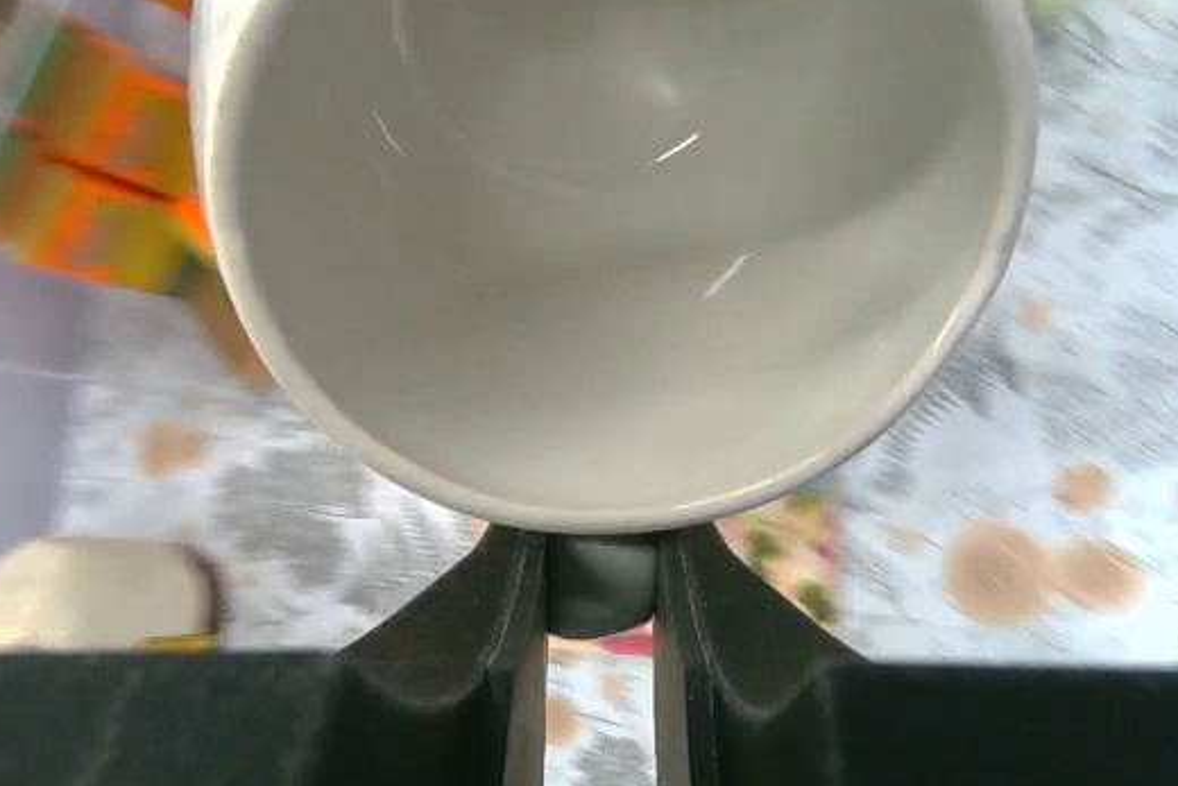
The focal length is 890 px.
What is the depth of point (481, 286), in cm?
11.7
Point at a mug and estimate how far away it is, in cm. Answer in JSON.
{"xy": [612, 146], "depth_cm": 12.2}
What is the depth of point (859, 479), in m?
0.443
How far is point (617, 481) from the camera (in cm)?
10.8
